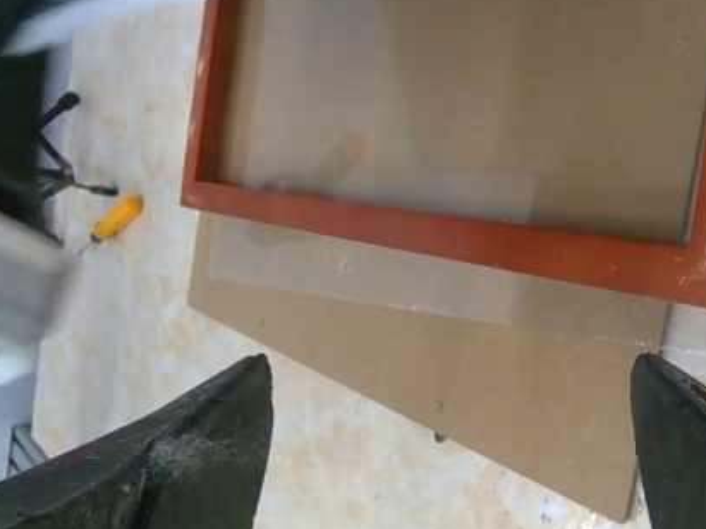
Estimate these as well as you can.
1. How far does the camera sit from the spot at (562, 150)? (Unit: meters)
0.319 m.
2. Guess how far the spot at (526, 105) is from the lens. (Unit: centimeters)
33.9 cm.
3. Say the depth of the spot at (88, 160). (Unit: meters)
0.832 m.
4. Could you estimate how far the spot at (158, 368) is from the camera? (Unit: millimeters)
662 mm.
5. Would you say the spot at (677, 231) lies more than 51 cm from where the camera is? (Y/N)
N.
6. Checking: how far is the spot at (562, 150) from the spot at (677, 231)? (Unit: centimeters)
6.9 cm.
